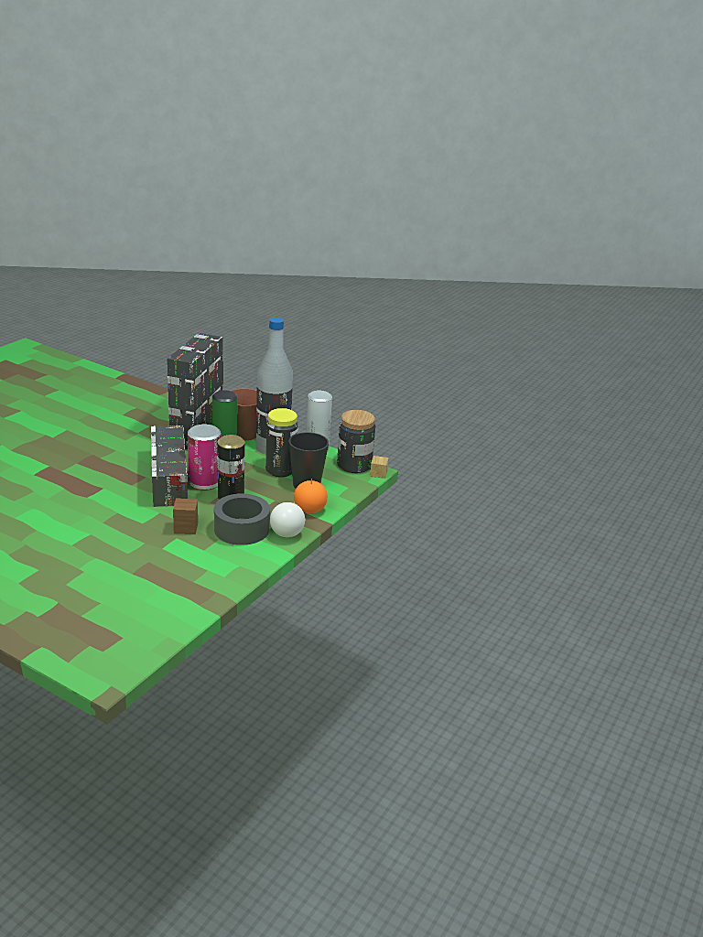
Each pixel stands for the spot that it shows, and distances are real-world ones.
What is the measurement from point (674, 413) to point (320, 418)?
2419mm

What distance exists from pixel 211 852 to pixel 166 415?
3.157 feet

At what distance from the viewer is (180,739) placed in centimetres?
216.8

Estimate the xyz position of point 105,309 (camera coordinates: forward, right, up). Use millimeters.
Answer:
(4528, -1207, 780)

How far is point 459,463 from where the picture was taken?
3423mm

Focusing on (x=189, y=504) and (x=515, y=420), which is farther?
(x=515, y=420)

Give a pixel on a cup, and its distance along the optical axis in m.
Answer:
(308, 457), 1.851 m

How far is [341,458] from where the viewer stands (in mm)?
1974

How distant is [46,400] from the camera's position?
7.163 ft

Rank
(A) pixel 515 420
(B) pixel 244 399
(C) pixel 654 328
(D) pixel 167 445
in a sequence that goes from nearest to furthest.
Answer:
(D) pixel 167 445, (B) pixel 244 399, (A) pixel 515 420, (C) pixel 654 328

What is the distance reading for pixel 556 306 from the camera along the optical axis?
16.472 ft

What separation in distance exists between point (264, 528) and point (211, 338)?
523 mm

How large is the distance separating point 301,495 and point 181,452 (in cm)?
26.9

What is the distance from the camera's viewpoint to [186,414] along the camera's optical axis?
197.8cm

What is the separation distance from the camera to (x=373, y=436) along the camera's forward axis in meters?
1.956

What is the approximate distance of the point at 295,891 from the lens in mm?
1845

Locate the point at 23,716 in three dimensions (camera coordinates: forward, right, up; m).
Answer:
(2.199, -0.783, -0.591)

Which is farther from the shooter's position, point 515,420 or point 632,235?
point 632,235
